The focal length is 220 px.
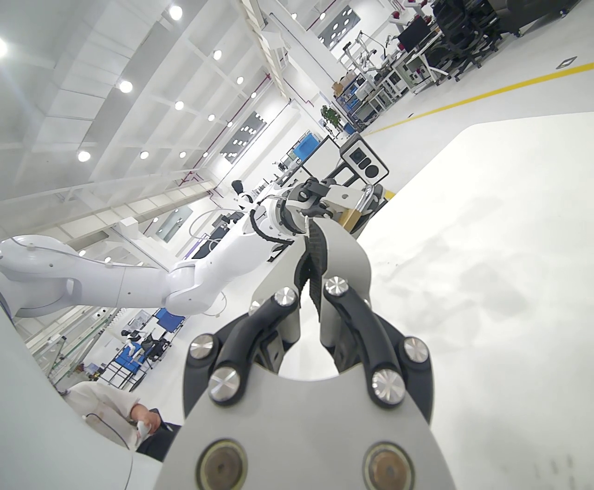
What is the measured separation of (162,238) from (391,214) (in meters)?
6.589

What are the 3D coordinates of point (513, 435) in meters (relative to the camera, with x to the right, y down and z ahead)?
(0.155, 0.146, 0.140)

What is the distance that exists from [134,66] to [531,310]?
4.429 metres

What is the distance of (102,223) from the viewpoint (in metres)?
4.421

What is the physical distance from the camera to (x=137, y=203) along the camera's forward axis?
528.0 centimetres

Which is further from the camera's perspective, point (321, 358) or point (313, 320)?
point (313, 320)

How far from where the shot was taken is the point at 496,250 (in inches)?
10.20

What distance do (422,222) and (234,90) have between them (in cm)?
656.1

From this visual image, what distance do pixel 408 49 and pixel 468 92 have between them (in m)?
2.158

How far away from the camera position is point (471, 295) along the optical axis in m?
0.246

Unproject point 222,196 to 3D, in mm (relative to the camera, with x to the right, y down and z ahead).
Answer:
(-2166, -1077, 6179)

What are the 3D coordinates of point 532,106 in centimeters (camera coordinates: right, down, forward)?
(167.3, -92.5, 143.4)

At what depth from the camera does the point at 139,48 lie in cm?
271.2

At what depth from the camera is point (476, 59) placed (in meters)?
3.170

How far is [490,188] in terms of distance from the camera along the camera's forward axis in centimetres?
33.4

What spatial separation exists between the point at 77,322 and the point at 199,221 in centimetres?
349.6

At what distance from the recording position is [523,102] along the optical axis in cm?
154.9

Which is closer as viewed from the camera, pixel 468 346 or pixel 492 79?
pixel 468 346

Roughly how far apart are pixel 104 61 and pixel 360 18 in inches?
228.92

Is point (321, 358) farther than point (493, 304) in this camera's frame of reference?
Yes

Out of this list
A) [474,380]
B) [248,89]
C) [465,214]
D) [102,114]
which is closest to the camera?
[474,380]

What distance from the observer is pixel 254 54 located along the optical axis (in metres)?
5.183

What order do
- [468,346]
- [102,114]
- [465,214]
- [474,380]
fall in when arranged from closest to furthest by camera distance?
[474,380]
[468,346]
[465,214]
[102,114]
